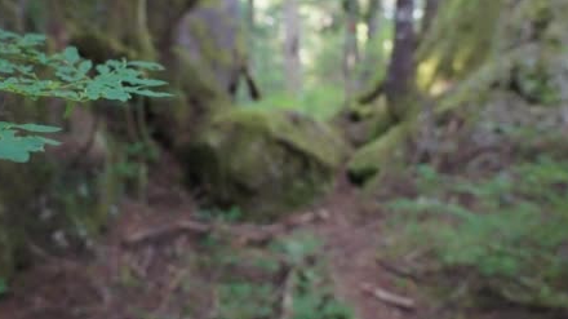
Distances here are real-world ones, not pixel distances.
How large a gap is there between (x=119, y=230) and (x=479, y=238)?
11.7 feet

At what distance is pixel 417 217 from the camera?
5.44 m

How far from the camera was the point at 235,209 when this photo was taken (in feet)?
19.5

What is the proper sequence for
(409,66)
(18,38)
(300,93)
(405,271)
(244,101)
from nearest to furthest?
(18,38), (405,271), (409,66), (244,101), (300,93)

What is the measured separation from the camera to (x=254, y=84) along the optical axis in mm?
9184

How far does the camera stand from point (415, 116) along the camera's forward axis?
7.51 m

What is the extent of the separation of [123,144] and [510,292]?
4.45m

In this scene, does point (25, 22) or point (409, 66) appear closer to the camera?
point (25, 22)

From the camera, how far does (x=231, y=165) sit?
6194 mm

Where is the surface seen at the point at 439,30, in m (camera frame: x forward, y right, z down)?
(9.34, 3.03, -2.53)

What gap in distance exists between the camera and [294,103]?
8.07 metres

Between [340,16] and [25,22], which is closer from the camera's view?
[25,22]

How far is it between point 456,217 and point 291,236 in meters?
1.76

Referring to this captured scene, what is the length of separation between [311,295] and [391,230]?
1.68 metres

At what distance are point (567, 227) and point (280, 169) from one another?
344 cm

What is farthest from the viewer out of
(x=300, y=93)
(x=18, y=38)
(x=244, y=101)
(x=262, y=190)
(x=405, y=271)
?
(x=300, y=93)

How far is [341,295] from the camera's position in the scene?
425cm

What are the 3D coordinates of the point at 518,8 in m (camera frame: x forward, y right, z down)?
(7.39, 3.58, -2.32)

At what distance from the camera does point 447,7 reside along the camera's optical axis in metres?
10.0

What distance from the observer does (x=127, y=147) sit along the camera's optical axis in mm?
5822

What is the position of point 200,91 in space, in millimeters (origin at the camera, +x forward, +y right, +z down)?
(7080, -1274, -1045)

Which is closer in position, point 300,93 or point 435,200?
point 435,200

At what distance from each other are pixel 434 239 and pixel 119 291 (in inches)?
120
